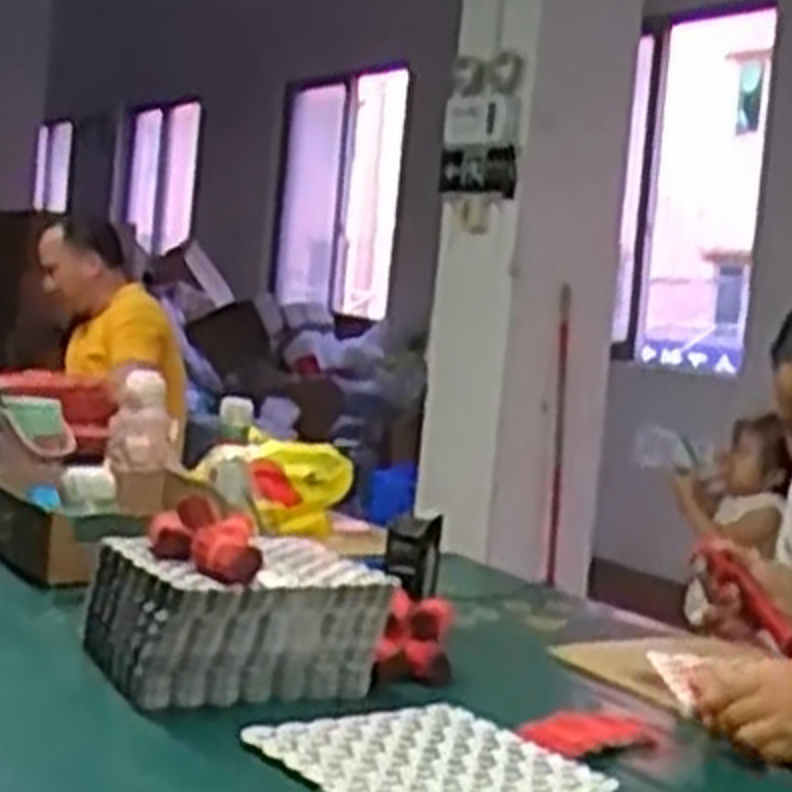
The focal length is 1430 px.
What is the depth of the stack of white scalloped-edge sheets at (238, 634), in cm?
130.7
